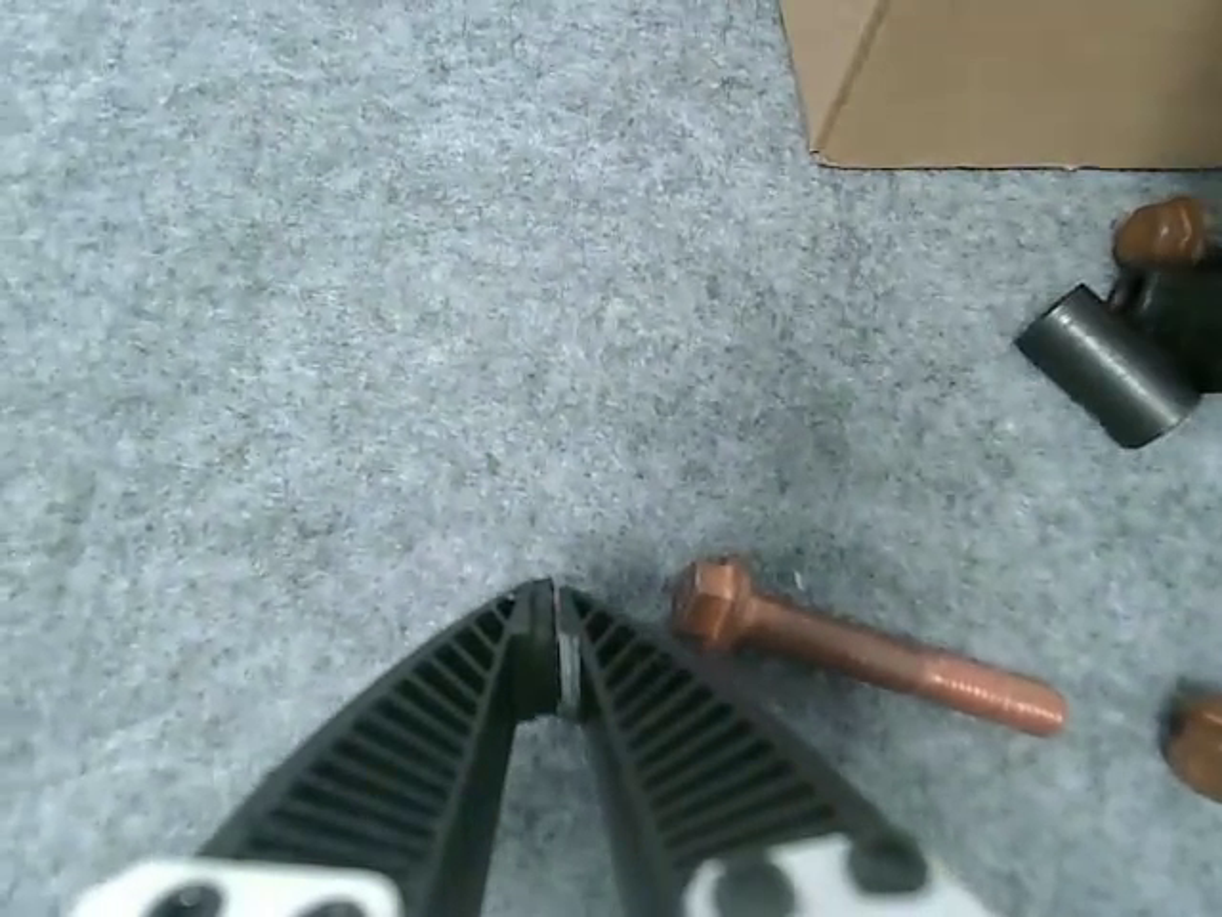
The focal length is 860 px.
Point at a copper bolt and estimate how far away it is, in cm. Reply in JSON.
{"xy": [718, 606], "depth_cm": 15.1}
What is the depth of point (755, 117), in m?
0.215
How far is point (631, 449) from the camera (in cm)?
17.7
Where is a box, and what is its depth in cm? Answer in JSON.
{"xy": [1110, 85], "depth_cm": 19.2}
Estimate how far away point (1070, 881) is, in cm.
15.6
